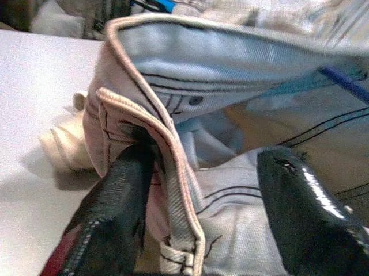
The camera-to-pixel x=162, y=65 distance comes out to 3.7 inches.
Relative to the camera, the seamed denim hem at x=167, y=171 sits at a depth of 3.4 inches.
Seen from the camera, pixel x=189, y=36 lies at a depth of 3.5 inches.
